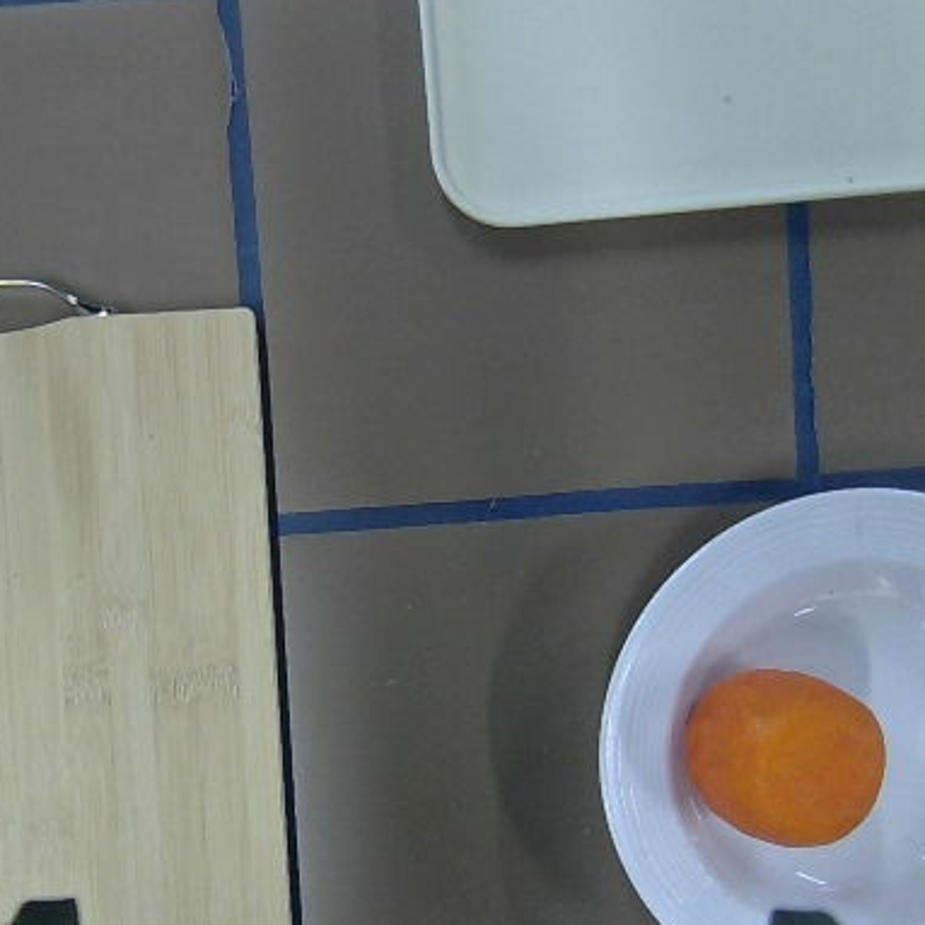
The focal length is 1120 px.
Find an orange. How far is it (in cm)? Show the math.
Position in the image: (783, 749)
Edge pixels: (786, 672), (786, 844)
Span in pixels = 844 - 672 = 172 px
Real span ≈ 6.8 cm
Depth = focal length * real span / span in pixels = 1120 * 6.8 / 172 = 44.3 cm
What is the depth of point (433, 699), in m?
0.508
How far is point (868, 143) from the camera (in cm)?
48.9
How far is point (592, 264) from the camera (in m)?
0.496
